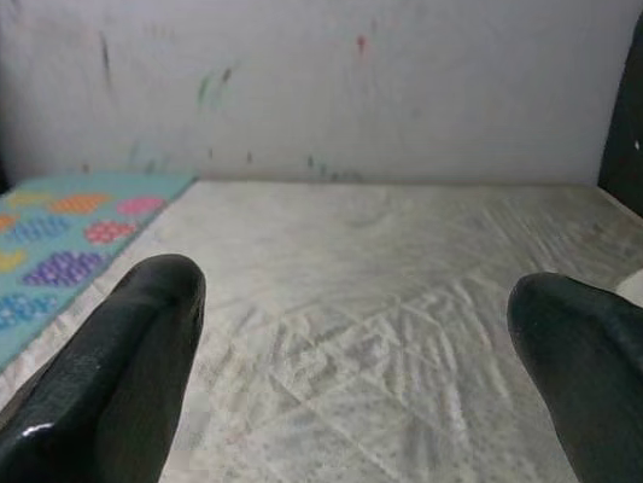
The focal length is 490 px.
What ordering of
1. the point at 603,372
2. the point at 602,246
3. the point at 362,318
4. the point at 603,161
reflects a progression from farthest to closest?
the point at 603,161 → the point at 602,246 → the point at 362,318 → the point at 603,372

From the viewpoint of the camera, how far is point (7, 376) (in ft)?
2.25

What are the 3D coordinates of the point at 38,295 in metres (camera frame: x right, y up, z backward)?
(-0.502, -0.095, -0.880)

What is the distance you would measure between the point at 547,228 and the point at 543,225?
0.073ft

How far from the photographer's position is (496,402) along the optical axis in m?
0.63

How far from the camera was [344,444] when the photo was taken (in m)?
0.57

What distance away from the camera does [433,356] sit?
0.71 m

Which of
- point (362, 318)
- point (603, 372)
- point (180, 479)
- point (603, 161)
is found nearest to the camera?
point (603, 372)

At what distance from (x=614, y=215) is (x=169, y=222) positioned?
3.457ft

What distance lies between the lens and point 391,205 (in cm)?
124.5

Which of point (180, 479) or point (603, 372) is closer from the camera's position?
point (603, 372)

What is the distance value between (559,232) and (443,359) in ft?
1.81

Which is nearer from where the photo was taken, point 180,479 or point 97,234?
point 180,479

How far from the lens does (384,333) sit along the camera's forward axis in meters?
0.77

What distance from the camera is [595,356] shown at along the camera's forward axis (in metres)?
0.07

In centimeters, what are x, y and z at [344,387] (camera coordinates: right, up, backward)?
(3.2, -19.6, -65.8)

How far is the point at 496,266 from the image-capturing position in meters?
0.96

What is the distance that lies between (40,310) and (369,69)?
3.117 feet

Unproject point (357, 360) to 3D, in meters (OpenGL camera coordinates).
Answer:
(0.053, -0.172, -0.708)

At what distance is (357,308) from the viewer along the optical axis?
83.0cm

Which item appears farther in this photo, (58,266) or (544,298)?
(58,266)

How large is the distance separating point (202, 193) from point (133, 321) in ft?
4.26

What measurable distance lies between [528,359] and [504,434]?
0.56m
